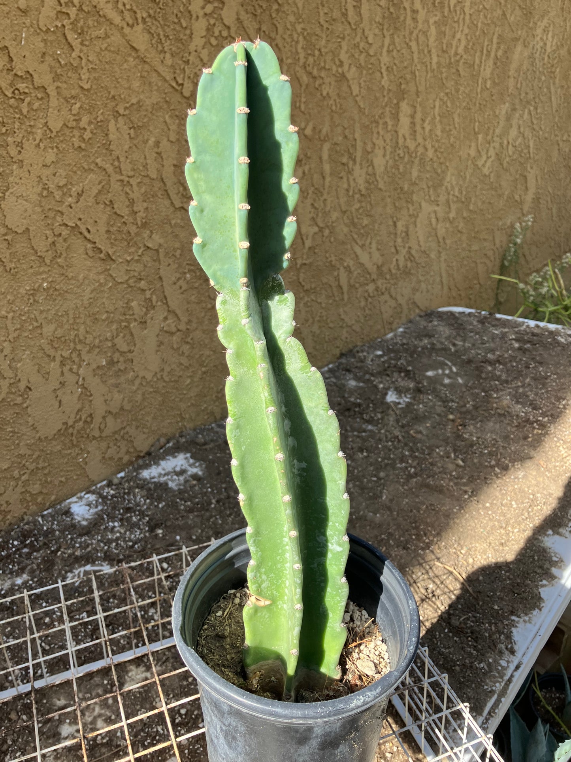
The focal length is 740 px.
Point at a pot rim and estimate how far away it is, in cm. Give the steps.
Pixel: (287, 706)
Edge pixels: (179, 654), (413, 660)
Size in the image = sqrt((413 - 179)**2 + (660 - 654)**2) = 234 px
Real size ~ 15.8 cm
Distance = focal length * real size / size in the image = 740 * 15.8 / 234 = 50.0 cm
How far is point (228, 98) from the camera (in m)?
0.49
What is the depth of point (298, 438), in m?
0.54
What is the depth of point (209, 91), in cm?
48.8
